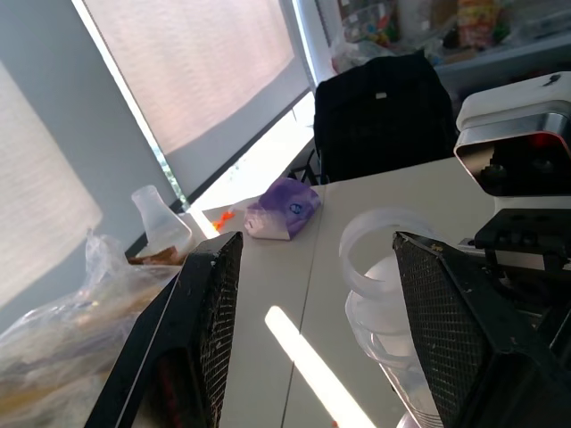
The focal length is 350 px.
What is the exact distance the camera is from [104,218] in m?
0.867

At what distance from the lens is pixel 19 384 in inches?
15.55

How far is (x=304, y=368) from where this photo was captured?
373 mm

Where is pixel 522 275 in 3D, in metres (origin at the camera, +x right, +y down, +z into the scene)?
(0.102, 0.027, 0.149)

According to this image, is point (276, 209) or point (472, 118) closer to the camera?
point (472, 118)

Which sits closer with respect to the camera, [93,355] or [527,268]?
[527,268]

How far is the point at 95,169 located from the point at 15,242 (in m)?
0.252

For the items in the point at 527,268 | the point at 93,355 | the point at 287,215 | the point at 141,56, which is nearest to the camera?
the point at 527,268

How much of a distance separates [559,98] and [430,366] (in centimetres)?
11.4

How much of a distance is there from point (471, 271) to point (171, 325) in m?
0.059

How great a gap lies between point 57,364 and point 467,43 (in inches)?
66.01

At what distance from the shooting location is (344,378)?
0.349 meters

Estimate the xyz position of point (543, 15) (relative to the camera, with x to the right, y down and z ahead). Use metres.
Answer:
(0.952, -0.734, 1.279)

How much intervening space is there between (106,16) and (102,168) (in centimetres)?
41.3

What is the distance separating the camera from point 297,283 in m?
0.497

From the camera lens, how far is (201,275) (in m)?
0.071

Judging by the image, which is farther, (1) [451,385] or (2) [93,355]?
(2) [93,355]

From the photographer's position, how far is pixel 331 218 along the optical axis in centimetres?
61.6

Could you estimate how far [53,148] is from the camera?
30.43 inches

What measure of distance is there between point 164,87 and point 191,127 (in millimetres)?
154

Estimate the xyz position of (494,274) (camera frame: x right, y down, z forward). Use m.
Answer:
(0.095, 0.027, 0.158)

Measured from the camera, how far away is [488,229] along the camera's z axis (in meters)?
0.160

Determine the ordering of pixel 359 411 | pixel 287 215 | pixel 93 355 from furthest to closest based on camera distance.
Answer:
pixel 287 215 → pixel 93 355 → pixel 359 411
